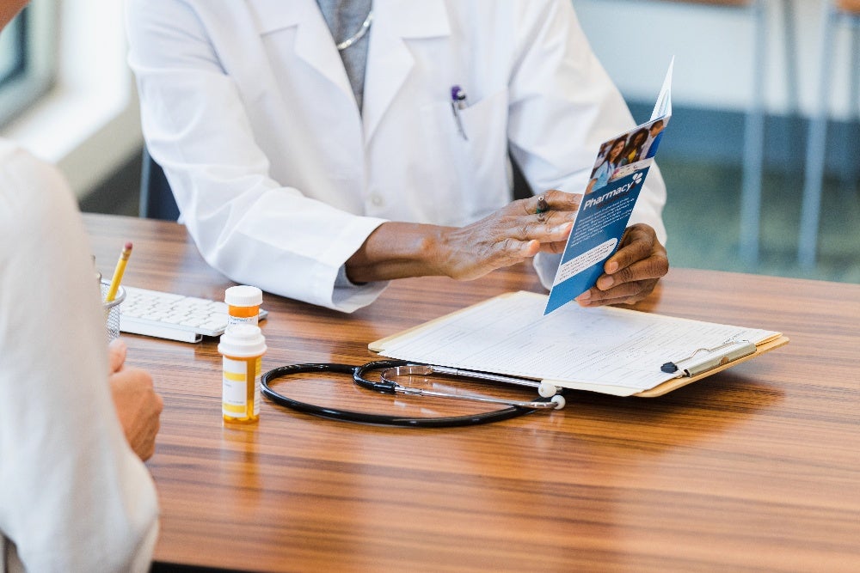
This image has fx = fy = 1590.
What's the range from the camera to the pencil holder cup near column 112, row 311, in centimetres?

~135.9 centimetres

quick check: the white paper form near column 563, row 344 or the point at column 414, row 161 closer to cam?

the white paper form near column 563, row 344

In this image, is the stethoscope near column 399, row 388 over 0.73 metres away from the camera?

yes

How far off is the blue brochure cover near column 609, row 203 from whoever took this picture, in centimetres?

~138.4 centimetres

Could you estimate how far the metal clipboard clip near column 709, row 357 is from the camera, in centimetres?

~138.6 centimetres

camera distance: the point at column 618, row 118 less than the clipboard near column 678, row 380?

no

